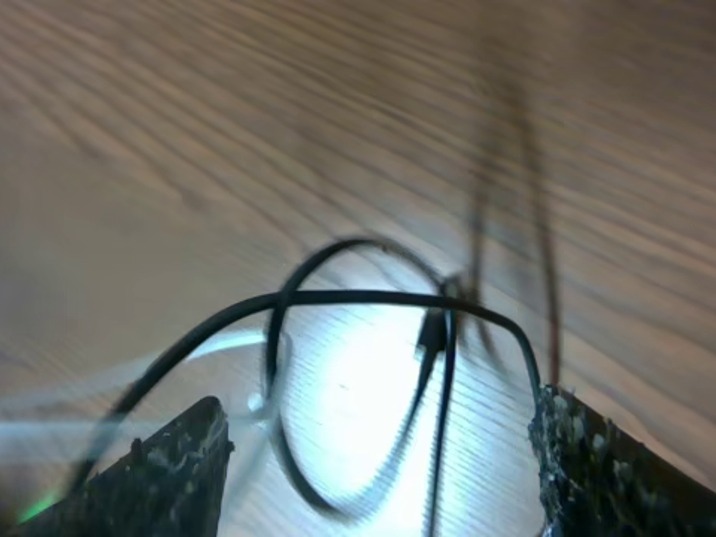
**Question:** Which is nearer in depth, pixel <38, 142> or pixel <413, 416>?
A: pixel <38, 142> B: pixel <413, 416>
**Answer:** B: pixel <413, 416>

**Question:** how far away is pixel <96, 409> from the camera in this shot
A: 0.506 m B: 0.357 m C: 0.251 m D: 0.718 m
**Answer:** B: 0.357 m

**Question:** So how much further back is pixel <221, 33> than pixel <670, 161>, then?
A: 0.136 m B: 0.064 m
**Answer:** B: 0.064 m

